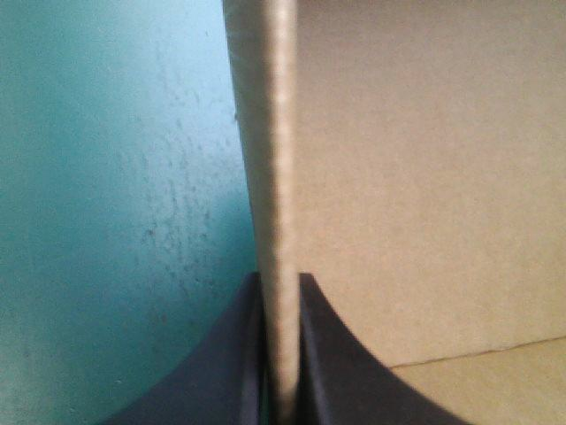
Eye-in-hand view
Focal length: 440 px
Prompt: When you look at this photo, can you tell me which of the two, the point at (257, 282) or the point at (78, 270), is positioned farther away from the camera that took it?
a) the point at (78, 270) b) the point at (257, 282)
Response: a)

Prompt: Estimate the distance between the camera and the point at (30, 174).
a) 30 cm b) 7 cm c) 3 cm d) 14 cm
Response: a)

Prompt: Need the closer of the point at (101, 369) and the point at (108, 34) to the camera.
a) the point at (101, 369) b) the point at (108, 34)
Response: a)

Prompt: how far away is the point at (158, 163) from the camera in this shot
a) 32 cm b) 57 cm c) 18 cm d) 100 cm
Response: a)

